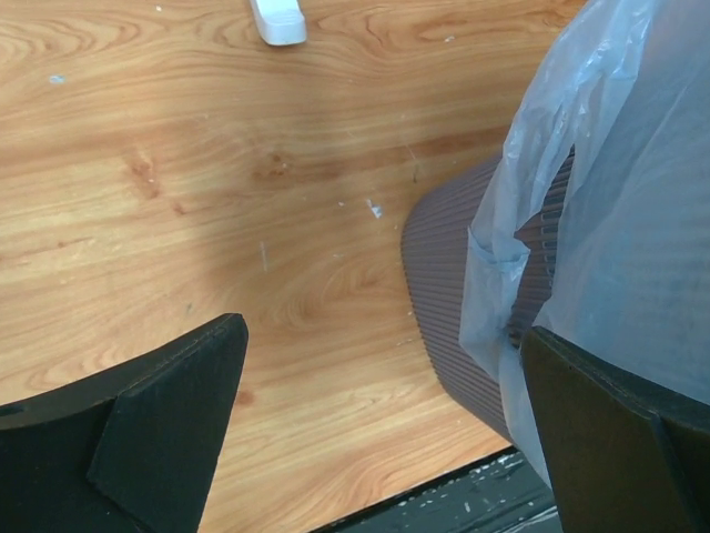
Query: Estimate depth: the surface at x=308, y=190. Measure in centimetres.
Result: 36.6 cm
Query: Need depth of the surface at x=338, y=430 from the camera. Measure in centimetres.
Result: 37.1 cm
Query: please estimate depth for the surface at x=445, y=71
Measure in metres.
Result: 0.396 m
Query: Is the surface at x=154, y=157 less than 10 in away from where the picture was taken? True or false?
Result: false
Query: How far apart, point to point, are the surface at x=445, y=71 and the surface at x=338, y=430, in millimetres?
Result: 303 mm
